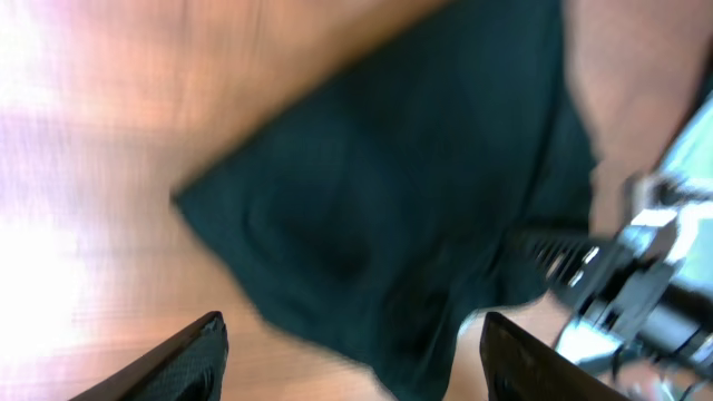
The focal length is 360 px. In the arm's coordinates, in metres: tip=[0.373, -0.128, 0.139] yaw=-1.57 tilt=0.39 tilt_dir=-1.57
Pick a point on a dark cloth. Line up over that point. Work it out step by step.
Dark cloth: at (354, 213)
Going straight down, the gripper lands at: (261, 155)
Offset right in the image ≈ 0.061 m
Offset up in the image ≈ -0.051 m
Image right, in the arm's axes = (cos(yaw), sin(yaw)) = (cos(-1.57), sin(-1.57)) = (0.001, -1.000)
Image up, in the arm's axes = (-sin(yaw), cos(yaw)) = (1.000, 0.001)
Move = offset right * image right + offset up * image up = 0.061 * (0.001, -1.000) + (-0.051) * (1.000, 0.001) = (-0.051, -0.061) m
Goal = tip + move = (0.373, -0.128) + (-0.051, -0.061) = (0.322, -0.189) m
Distance to move = sqrt((-0.051)^2 + (-0.061)^2) = 0.080 m
Lined up before the move (within 0.02 m)? 0.080 >= 0.02, so no
